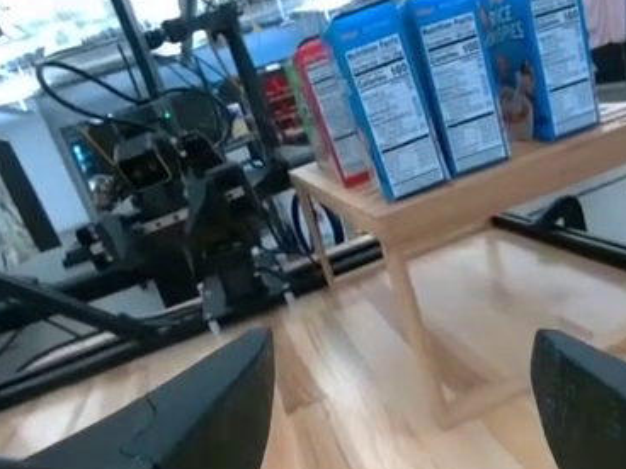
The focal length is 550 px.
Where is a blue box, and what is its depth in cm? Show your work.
Location: (366, 36)
Edge pixels: (357, 11), (420, 189)
Size in the image = √((420 − 357)² + (189 − 11)²) = 189 px
Real size ≈ 12.1 cm
Distance from the camera = focal length × real size / size in the image = 550 × 12.1 / 189 = 35.2 cm
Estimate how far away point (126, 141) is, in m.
0.590
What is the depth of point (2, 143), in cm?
384.4
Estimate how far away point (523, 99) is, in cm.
41.0
